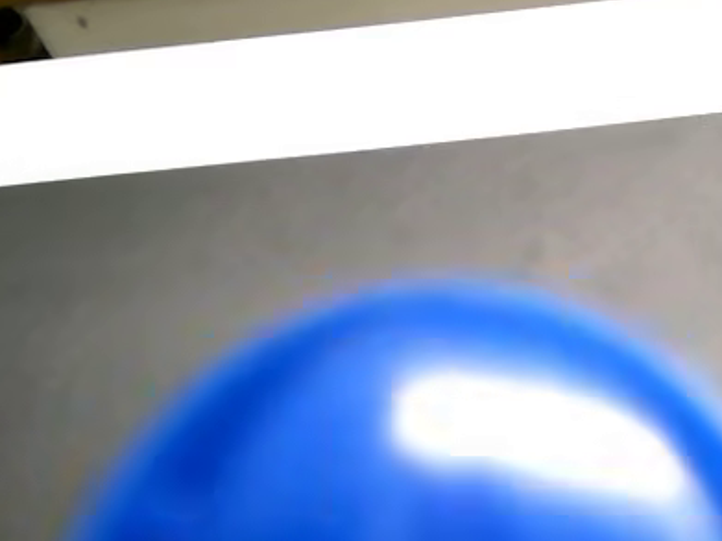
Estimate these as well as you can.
[request] How far away does the surface at (702, 495) sit from the point where this was shot (centimeters)?
[reply] 12 cm
[request] Give me the range from the camera to the surface at (597, 532). I need it in centimeters.
[reply] 12 cm
[request] Tell me which of the surface at (652, 102) and the surface at (641, 451) is more distant from the lens.
[reply] the surface at (652, 102)
[request] Would you say the surface at (248, 506) is behind the surface at (113, 301), depth-wise, from the camera's view? Write 1 for yes and 0 for no.
[reply] 0
